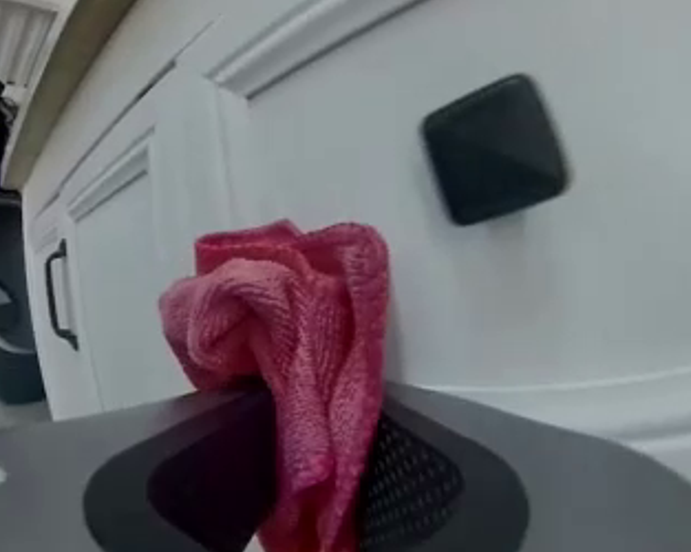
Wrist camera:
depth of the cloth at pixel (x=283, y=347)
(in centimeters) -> The cloth at pixel (x=283, y=347) sits about 10 cm away.
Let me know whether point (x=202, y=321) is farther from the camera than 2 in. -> yes
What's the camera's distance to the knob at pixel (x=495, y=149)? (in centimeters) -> The knob at pixel (x=495, y=149) sits about 7 cm away.
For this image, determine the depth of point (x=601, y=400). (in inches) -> Approximately 3 in.
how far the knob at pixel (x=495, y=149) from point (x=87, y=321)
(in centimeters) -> Roughly 40 cm.
